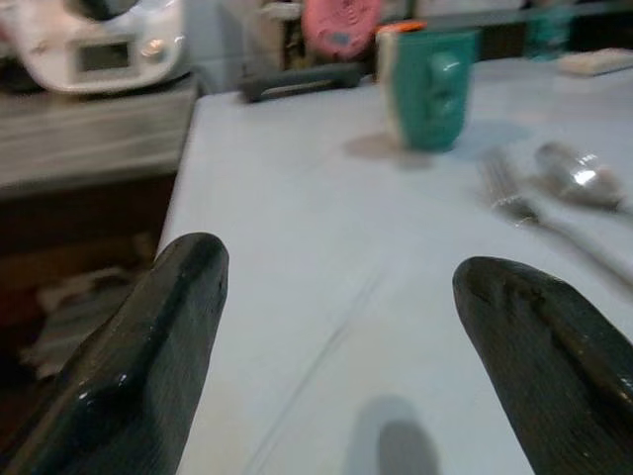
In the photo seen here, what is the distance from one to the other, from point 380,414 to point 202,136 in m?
0.406

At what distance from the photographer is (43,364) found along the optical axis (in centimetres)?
81.4

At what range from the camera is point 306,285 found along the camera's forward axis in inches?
7.84

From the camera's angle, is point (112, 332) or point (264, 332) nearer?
point (112, 332)

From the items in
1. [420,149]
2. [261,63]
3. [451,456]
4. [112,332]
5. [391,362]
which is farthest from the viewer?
[261,63]

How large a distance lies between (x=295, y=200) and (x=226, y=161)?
4.87 inches

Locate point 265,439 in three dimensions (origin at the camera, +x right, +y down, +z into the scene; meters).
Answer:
(-0.018, 0.066, 0.130)

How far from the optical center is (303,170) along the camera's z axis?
1.102 ft

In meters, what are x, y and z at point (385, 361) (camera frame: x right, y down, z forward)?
(0.025, 0.048, 0.155)

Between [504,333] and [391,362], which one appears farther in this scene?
[391,362]

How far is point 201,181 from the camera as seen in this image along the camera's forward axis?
33.8 cm

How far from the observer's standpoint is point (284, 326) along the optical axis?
0.175 meters

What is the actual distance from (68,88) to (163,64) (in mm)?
165

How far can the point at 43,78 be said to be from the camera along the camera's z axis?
0.686 meters

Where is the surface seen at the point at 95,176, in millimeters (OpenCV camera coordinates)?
(-221, -59, 394)

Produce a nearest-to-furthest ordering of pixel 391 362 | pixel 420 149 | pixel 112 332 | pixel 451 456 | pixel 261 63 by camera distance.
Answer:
pixel 112 332, pixel 451 456, pixel 391 362, pixel 420 149, pixel 261 63

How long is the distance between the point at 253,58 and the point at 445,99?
0.828m

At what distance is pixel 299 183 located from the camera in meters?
0.311

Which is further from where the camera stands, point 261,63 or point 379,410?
point 261,63

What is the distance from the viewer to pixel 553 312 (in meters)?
0.069

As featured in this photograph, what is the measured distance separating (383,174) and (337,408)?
0.207m

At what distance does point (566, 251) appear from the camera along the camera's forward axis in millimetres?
205

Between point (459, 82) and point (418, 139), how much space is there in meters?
0.058
